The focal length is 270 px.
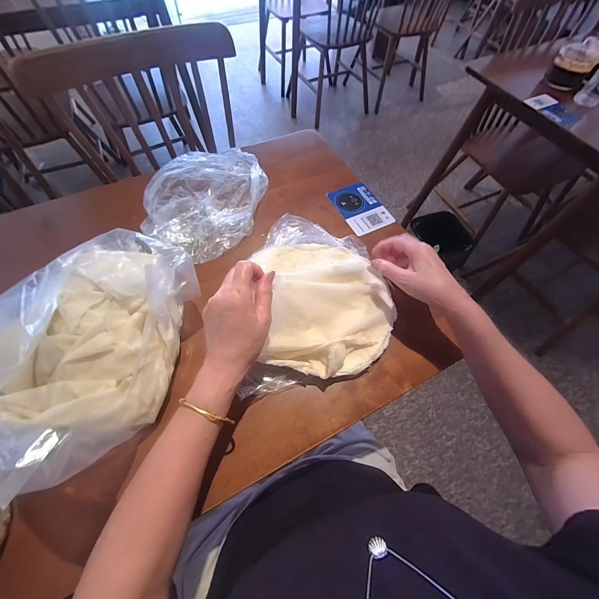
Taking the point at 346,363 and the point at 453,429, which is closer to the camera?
the point at 346,363

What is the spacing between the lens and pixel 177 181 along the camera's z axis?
54.5 cm

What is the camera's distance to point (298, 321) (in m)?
0.366

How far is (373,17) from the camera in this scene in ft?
5.540

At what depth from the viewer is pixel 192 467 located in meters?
0.261

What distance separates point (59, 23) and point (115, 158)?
16.97 inches

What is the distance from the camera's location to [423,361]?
0.395 meters

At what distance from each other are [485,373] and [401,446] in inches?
31.85

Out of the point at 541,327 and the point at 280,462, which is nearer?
the point at 280,462

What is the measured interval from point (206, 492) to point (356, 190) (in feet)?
1.835

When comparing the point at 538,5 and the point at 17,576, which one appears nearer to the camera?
the point at 17,576

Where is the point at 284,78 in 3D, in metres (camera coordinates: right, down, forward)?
(-0.115, -1.738, 2.139)

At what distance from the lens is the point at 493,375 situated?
13.18 inches

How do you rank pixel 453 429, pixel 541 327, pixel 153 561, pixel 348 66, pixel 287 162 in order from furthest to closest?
pixel 348 66, pixel 541 327, pixel 453 429, pixel 287 162, pixel 153 561

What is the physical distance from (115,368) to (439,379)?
115.3cm

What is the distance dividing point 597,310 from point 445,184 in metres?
1.053

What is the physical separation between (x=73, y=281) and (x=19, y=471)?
0.227 meters

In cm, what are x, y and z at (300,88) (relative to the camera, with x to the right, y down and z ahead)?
(0.7, -153.6, 197.4)

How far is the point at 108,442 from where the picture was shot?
0.927 feet

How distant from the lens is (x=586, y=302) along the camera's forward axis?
44.98 inches

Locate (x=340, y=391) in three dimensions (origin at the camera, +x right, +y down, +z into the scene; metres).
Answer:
(0.056, 0.126, 0.370)

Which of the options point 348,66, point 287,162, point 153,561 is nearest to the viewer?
point 153,561

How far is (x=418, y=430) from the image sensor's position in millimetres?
1023
